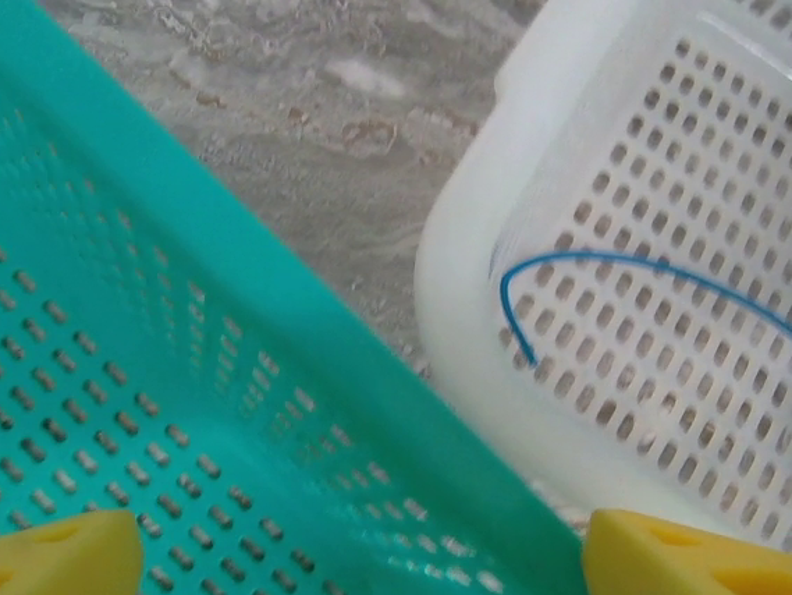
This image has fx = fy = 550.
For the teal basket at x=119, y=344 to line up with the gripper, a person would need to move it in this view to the right.
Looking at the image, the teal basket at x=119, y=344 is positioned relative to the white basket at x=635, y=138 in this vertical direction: down.
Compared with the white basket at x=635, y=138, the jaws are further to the left in the image.
